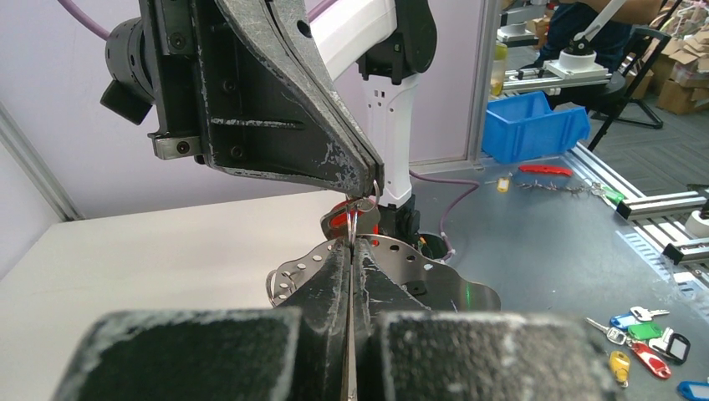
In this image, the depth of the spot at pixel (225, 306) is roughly 2 feet.
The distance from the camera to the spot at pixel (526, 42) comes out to 5 feet.
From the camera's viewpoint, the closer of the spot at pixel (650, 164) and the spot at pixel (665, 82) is the spot at pixel (650, 164).
